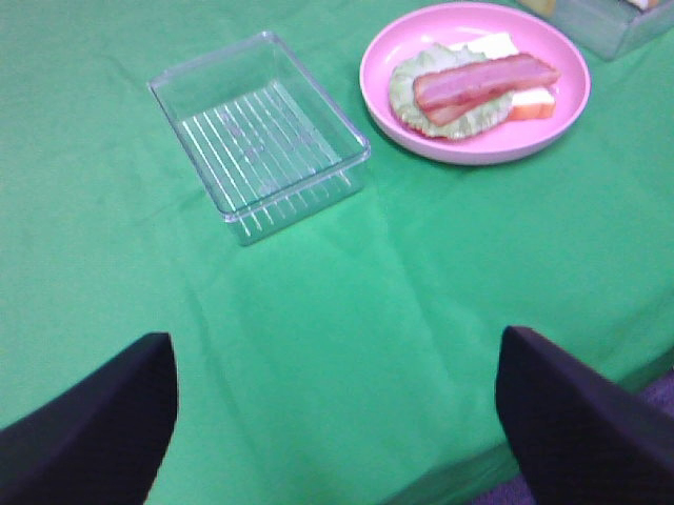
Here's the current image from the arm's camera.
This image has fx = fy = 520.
Quick one: depth of the surface at (124, 401)? [millimeters] Answer: 93 mm
Quick one: depth of the surface at (542, 116)? [millimeters] Answer: 482 mm
Quick one: depth of the surface at (316, 367)? [millimeters] Answer: 366 mm
